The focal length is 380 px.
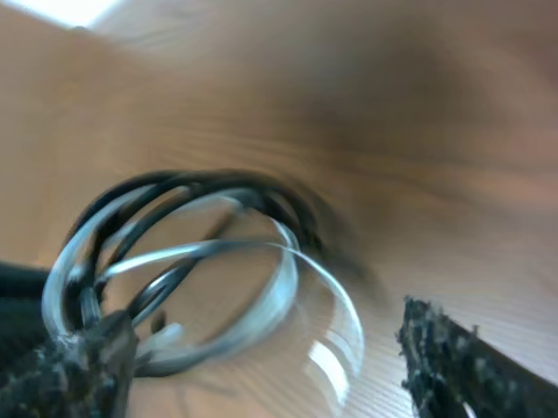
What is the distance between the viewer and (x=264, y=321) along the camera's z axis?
313mm

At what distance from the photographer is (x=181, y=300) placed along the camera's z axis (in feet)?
1.331

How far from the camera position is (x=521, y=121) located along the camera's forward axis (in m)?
0.198

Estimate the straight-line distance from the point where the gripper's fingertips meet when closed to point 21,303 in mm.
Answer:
101

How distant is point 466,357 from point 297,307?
225 millimetres

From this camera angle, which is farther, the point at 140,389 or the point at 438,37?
the point at 140,389

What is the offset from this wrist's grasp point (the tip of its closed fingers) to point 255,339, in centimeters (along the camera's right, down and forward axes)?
(-1.5, 7.6, 22.4)

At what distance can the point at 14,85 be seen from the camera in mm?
830

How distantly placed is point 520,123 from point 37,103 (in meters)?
0.990

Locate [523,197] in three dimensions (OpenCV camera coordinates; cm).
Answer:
(12.2, -0.6, 19.4)

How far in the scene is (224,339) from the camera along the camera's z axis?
34.7cm

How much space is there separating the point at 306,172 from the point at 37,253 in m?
0.863

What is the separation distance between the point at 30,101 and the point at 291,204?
851mm

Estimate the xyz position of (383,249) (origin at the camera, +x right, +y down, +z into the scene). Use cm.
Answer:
(6.6, 2.6, 24.5)

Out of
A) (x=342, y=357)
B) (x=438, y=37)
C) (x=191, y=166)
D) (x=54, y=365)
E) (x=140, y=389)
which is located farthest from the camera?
(x=140, y=389)

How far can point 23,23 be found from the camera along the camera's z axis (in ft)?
2.708

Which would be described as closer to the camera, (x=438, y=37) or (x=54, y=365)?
(x=54, y=365)

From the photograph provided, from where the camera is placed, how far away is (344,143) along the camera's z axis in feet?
0.903

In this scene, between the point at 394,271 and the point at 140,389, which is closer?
the point at 394,271

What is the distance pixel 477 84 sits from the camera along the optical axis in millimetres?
216

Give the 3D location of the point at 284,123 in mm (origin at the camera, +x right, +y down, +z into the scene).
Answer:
(4, -73, 322)

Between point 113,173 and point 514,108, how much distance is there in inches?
21.56

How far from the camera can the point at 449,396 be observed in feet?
0.269

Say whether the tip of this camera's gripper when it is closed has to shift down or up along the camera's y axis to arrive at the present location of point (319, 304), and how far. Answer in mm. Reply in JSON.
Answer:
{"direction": "down", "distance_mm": 35}

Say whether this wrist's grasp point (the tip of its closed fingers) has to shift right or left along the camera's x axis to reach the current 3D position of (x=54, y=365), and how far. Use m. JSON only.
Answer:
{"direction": "left", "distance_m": 0.034}

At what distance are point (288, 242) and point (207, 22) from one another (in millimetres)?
290

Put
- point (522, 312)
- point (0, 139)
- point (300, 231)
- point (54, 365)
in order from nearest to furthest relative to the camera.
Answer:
point (54, 365), point (522, 312), point (300, 231), point (0, 139)
